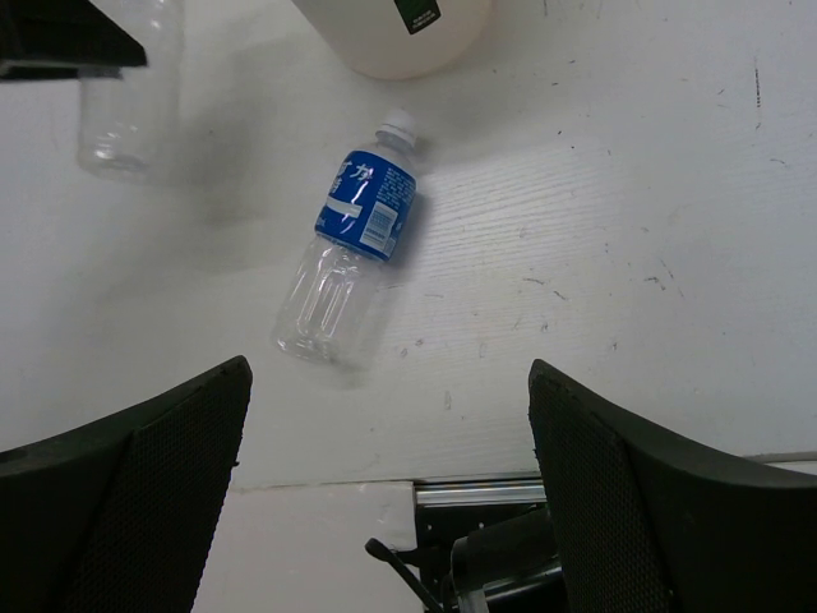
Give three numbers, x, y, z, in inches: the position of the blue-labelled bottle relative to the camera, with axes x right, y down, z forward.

(-2.9, 0.1, 16.9)

